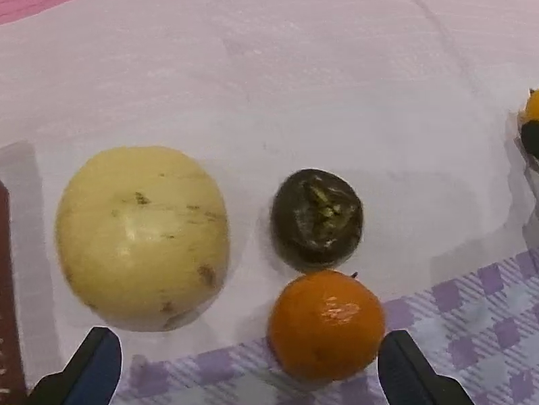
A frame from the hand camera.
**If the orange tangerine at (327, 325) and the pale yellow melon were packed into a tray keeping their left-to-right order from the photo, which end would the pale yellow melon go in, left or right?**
left

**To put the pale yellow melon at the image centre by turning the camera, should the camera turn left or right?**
left

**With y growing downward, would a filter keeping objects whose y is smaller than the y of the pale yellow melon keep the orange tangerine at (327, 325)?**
no

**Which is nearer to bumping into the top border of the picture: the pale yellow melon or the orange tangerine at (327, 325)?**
the pale yellow melon

